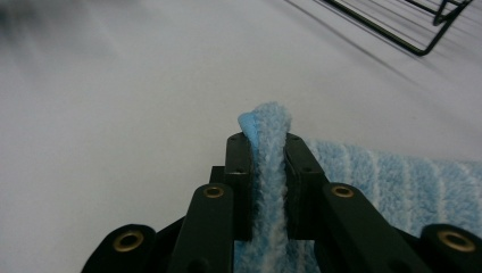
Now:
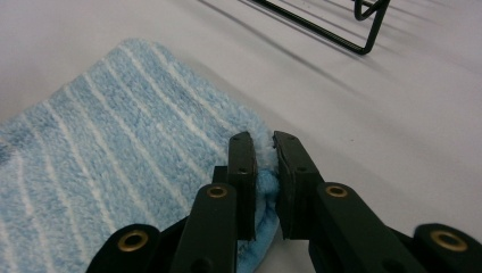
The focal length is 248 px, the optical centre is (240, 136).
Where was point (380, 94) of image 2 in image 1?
[435, 87]
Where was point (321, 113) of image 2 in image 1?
[387, 95]
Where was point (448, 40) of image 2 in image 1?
out of view
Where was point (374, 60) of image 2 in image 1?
[430, 61]
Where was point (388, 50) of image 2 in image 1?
[441, 55]
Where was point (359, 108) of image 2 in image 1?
[418, 96]
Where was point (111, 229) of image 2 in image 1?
hidden
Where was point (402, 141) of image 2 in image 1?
[454, 123]
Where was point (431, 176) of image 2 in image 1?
[476, 149]
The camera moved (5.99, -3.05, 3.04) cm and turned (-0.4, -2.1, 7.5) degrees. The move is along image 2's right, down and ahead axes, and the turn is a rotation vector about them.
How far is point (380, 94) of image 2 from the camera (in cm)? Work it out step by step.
In image 1: (435, 87)
Lens distortion: small
With the camera's turn undone = (435, 87) rotated by (0.4, 2.1, -7.5) degrees = (442, 57)
Parallax in x = 442 - 380 = 62 px
Pixels from centre = 442 - 240 = 202 px
Depth = (focal length * move right - pixels from centre * move ahead) / parallax = (248 * 5.99 - 202 * 3.04) / 62 = (1485.52 - 614.08) / 62 = 871.44 / 62 = 14.1 cm
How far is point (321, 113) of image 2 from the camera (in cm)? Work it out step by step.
In image 1: (387, 95)
Lens distortion: small
With the camera's turn undone = (387, 95) rotated by (0.4, 2.1, -7.5) degrees = (393, 72)
Parallax in x = 393 - 321 = 72 px
Pixels from centre = 393 - 240 = 153 px
Depth = (focal length * move right - pixels from centre * move ahead) / parallax = (248 * 5.99 - 153 * 3.04) / 72 = (1485.52 - 465.12) / 72 = 1020.4 / 72 = 14.2 cm
